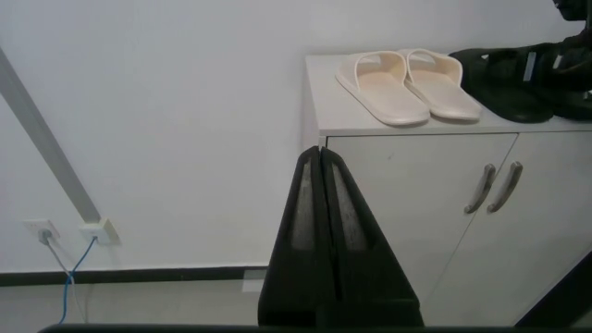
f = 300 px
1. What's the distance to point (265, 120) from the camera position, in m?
0.555 meters
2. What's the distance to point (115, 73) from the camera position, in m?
0.489 meters
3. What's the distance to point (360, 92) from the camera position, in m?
0.348 meters
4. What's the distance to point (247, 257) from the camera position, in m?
0.796 meters
